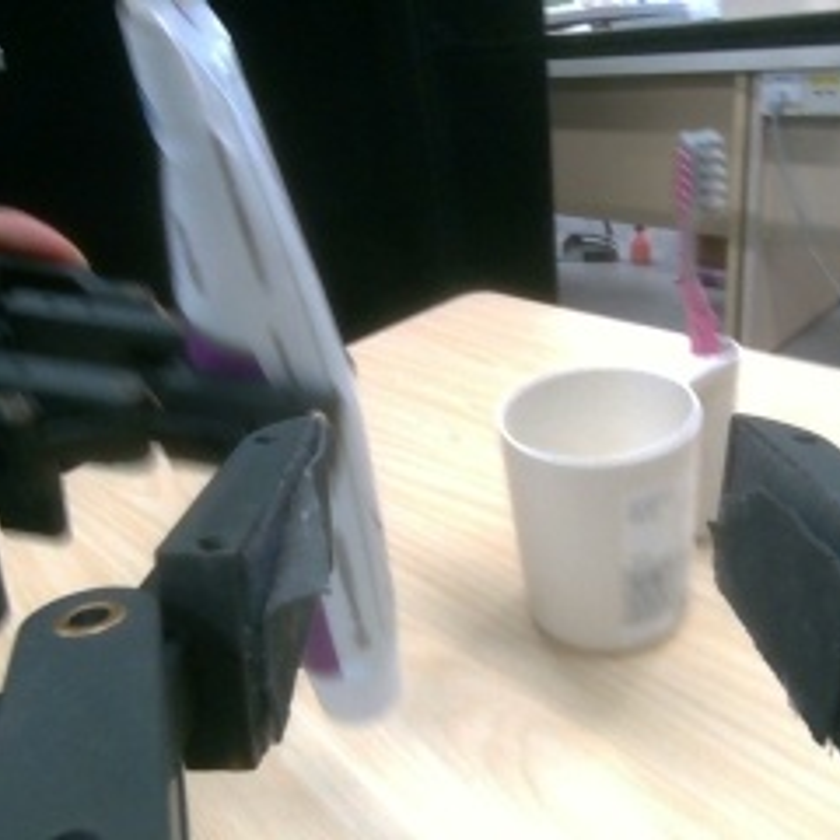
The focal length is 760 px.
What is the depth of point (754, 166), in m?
1.574
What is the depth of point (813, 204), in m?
1.593
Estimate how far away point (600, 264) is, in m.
2.564
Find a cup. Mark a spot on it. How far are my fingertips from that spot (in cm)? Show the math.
Where the fingertips would meet: at (517, 464), depth ≈ 11.2 cm
Cup: at (600, 425), depth ≈ 32.7 cm
Forward = object depth − fingertip depth = 32.7 − 11.2 = 21.5 cm
Right of the fingertips ≈ 5.3 cm
Down from the fingertips ≈ -0.4 cm
Total distance = √(forward² + right² + down²) = √(21.5² + 5.3² + (-0.4)²) = 22.1 cm
